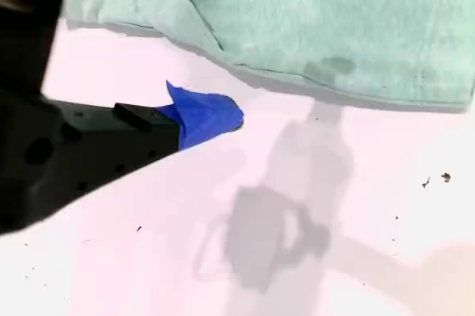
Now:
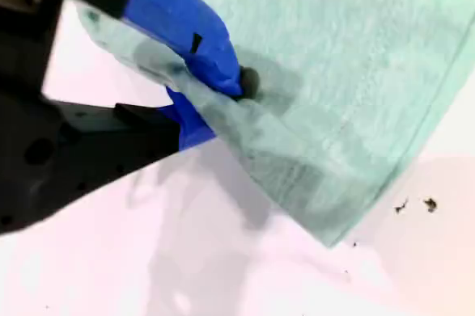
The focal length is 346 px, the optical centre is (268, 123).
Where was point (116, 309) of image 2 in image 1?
[199, 309]
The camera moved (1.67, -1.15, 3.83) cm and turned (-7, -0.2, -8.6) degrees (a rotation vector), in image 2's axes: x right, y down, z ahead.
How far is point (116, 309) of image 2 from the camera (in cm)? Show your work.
In image 1: (199, 309)
Lens distortion: too large to triangulate
Depth by eye ≈ 14.7 cm
